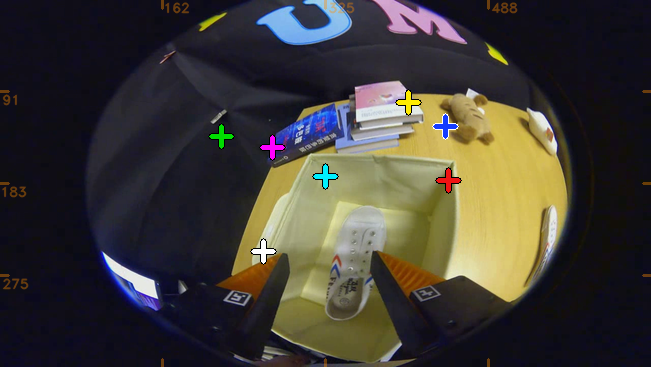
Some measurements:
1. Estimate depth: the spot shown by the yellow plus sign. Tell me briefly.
About 32.5 centimetres from the camera.
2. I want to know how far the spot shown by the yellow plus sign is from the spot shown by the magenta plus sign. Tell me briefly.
approx 45.9 centimetres
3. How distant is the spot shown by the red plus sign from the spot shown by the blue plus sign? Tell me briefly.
Straight line: 33.9 centimetres.
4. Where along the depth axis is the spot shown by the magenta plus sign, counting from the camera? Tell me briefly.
It's 54.8 centimetres away.
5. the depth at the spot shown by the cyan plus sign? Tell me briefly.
Close to 27.5 centimetres.
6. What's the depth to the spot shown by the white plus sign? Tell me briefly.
That's 18.5 centimetres.
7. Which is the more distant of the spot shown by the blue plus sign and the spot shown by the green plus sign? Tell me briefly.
The spot shown by the green plus sign, I'd say.
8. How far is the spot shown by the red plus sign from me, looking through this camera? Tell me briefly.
15.8 centimetres.
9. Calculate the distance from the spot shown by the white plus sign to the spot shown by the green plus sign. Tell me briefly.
Straight line: 82.8 centimetres.
